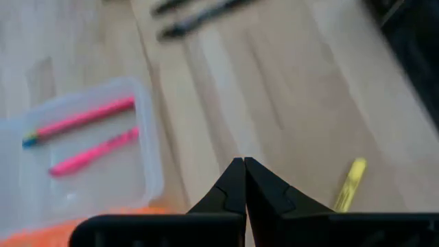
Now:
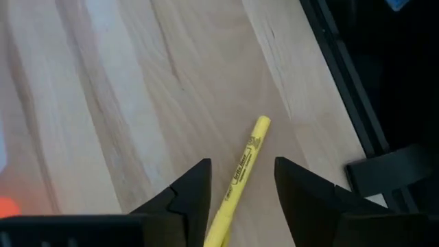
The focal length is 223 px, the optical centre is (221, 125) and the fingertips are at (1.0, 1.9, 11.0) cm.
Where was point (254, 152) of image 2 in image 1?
[351, 191]
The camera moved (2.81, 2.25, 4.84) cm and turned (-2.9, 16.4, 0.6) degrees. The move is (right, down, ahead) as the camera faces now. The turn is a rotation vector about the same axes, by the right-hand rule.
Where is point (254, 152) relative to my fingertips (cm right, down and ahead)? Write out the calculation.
Match in image 1: (351, 191)
Lens distortion: small, but the point shifts too little to triangulate reliably
Depth by eye ~ 15.1 cm
Right of the camera = (x - centre x) * depth / focal length = (254 - 221) * 15.1 / 223 = 2.2 cm
Down from the camera = (y - centre y) * depth / focal length = (152 - 125) * 15.1 / 223 = 1.8 cm
From the fingertips = (right, down, depth) - fingertips = (2.2, 1.8, 15.1) - (1.0, 1.9, 11.0) = (1.2, -0.1, 4.1) cm
Would closing now pinch that exact spot? no
